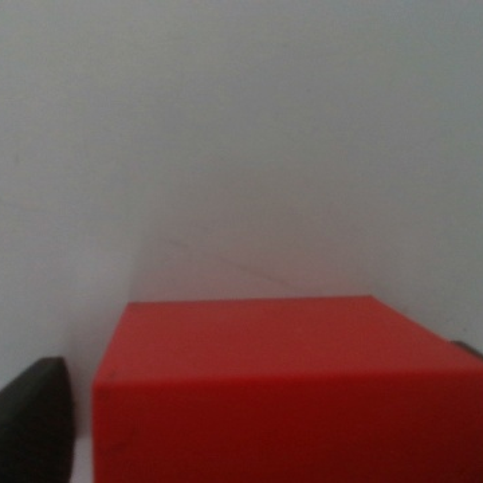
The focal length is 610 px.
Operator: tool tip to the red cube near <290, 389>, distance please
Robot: 3.7 centimetres away.
